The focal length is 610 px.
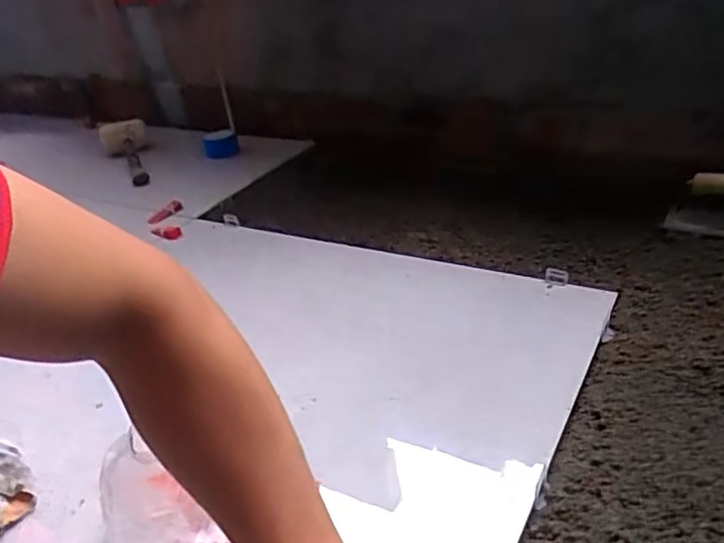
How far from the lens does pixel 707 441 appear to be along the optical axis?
0.557 m

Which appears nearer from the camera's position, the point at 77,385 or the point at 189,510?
the point at 189,510

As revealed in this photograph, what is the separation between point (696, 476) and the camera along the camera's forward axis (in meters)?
0.524

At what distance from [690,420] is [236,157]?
1058 mm

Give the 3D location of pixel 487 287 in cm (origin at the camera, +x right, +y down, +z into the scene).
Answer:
(17.8, 2.3, 85.7)

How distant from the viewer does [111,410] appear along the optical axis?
0.699 metres

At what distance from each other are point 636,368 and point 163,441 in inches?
20.07

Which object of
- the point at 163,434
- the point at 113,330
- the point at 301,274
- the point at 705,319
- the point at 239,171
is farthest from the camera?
the point at 239,171

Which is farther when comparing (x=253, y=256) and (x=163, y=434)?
(x=253, y=256)

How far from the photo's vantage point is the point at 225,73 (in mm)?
1370

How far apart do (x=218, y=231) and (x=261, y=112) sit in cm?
41.1

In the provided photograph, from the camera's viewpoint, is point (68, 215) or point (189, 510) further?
point (189, 510)

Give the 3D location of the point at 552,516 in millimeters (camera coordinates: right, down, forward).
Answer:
(165, 213, 513)

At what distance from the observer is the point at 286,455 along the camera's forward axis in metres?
0.368

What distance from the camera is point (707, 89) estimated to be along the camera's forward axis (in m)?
1.128

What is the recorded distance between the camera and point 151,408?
1.193 ft

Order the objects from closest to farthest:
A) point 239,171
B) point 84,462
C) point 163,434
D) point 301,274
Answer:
point 163,434, point 84,462, point 301,274, point 239,171

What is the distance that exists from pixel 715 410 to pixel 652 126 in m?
0.748

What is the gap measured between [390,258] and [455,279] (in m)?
0.111

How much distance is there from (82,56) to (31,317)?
4.632 ft

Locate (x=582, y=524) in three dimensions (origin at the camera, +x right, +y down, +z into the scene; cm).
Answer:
(18.7, 21.5, 50.0)

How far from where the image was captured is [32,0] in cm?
153.0

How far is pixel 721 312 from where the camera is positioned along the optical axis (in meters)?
0.709
